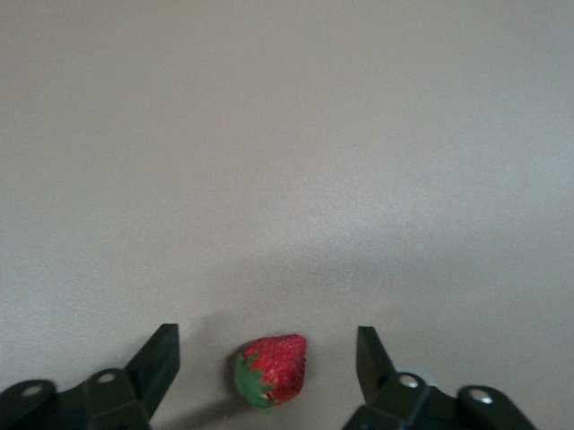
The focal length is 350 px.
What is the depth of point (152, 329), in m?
0.17
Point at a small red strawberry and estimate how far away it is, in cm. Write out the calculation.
Location: (270, 367)
Edges: (235, 370), (303, 375)
Span in pixels = sqrt((303 - 235)^2 + (375 - 370)^2) = 68 px
Physical span ≈ 3.2 cm
Distance = focal length * physical span / span in pixels = 350 * 3.2 / 68 = 16.5 cm
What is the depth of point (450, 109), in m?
0.24
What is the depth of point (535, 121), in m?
0.26
